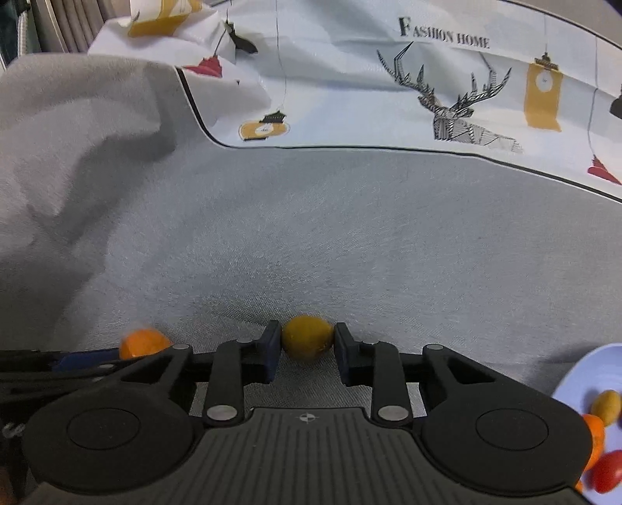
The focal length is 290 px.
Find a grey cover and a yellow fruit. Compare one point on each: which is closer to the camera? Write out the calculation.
Grey cover: pixel (130, 220), depth ≈ 24.3 cm
Yellow fruit: pixel (307, 335), depth ≈ 13.2 cm
Comparison: 13.2 < 24.3
Closer to the camera: yellow fruit
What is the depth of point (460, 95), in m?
0.309
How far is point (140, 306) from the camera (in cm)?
20.5
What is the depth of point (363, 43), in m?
0.299
